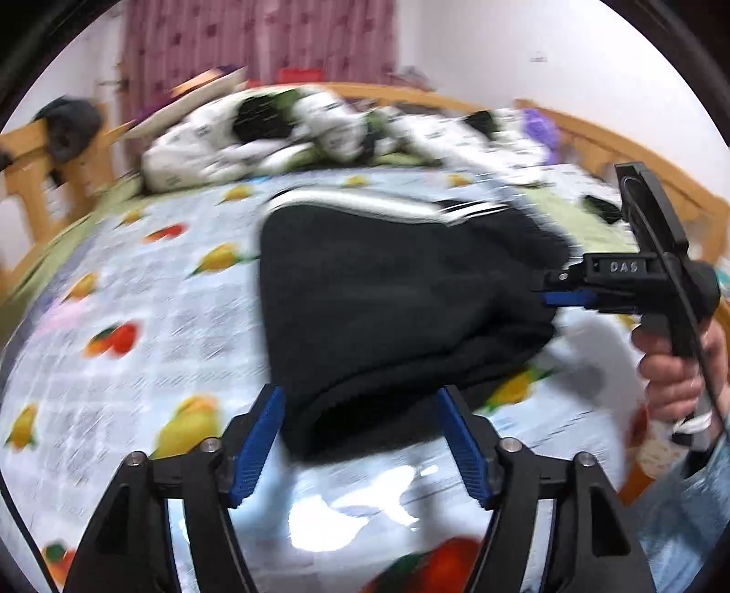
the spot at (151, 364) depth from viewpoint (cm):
19.5
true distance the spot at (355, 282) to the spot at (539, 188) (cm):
102.1
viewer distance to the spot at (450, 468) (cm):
15.2
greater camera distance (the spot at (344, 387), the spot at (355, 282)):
spot at (355, 282)
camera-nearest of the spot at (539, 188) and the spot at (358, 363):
spot at (358, 363)
